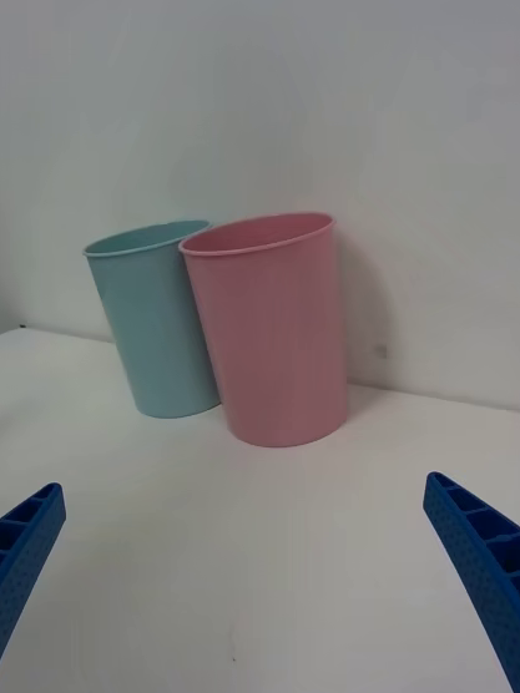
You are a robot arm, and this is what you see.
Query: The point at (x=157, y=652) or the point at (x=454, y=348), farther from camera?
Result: The point at (x=454, y=348)
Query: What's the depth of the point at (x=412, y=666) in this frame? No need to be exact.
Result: 12 inches
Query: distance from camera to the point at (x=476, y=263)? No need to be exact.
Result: 19 inches
